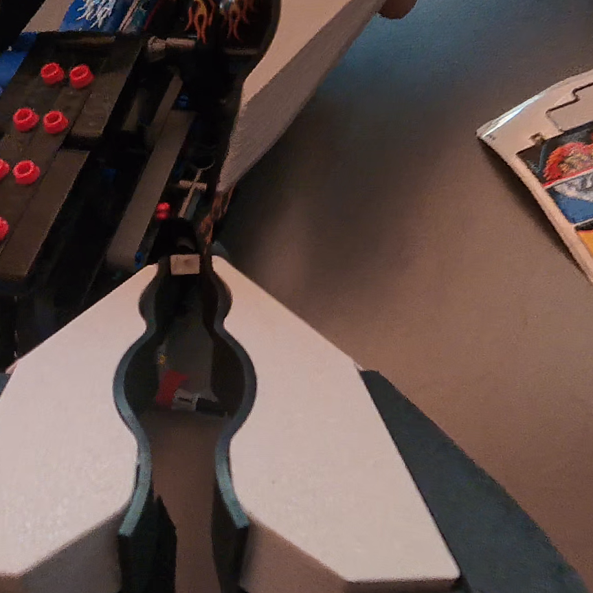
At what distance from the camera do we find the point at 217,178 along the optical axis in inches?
5.72

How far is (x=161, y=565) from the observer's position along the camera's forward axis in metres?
0.160

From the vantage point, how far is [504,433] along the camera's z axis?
181 millimetres

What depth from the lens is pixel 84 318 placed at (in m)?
0.102

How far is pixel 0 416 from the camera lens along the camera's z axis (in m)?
0.077

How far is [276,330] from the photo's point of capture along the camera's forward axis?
105 millimetres

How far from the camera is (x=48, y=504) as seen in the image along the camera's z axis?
65 millimetres

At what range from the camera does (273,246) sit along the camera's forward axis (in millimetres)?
208
